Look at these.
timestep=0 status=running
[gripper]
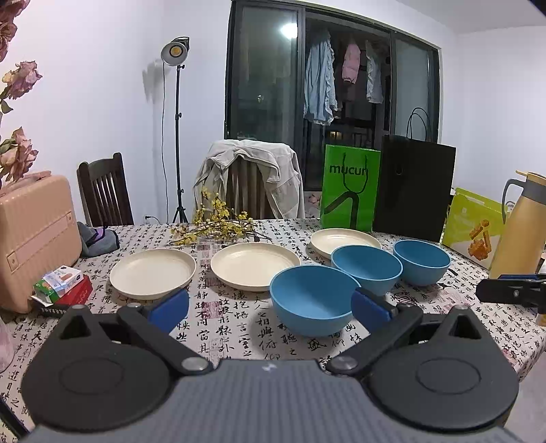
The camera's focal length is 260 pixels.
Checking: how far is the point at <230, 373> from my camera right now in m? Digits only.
0.055
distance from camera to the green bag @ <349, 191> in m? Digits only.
0.809
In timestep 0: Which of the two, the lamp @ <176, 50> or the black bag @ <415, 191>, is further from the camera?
lamp
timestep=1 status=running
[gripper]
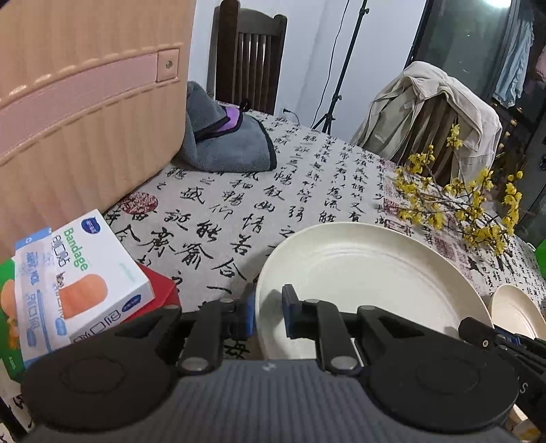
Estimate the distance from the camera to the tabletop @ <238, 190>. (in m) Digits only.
0.281
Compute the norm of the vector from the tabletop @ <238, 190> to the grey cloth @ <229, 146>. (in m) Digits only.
0.071
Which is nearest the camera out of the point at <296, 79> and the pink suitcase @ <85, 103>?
pink suitcase @ <85, 103>
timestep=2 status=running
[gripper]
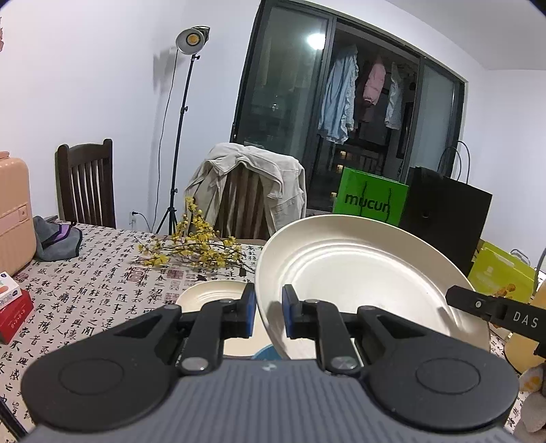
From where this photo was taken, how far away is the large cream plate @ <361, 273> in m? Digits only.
0.213
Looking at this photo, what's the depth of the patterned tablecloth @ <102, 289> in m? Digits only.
0.417
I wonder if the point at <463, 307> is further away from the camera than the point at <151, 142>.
No
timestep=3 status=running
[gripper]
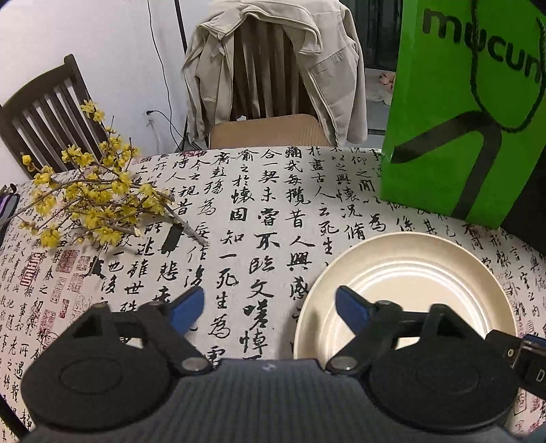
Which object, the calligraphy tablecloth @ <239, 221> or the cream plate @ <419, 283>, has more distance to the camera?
calligraphy tablecloth
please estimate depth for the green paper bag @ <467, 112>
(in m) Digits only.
0.162
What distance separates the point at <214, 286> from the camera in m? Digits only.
0.224
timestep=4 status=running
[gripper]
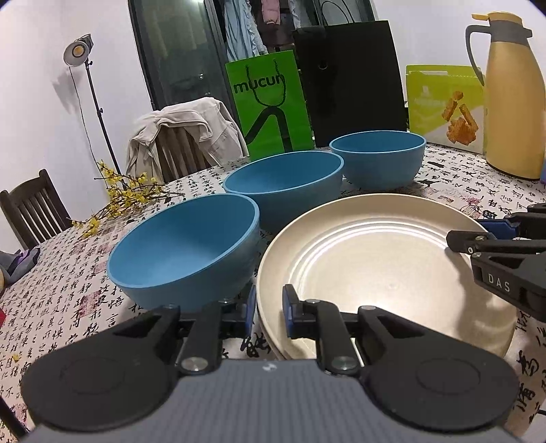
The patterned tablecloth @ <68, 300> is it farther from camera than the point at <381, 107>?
No
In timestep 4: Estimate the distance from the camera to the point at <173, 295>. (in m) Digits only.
0.167
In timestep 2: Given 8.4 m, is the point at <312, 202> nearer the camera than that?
Yes
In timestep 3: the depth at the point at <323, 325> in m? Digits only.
0.190
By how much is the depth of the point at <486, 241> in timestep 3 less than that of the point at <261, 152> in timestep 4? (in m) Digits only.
0.433
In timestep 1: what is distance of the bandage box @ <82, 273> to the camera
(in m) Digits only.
0.109
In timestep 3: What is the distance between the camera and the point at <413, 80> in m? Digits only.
0.169
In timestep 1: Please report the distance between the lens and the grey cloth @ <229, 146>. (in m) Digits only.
0.312
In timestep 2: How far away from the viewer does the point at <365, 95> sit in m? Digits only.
2.429
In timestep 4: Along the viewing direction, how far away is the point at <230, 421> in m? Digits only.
0.040
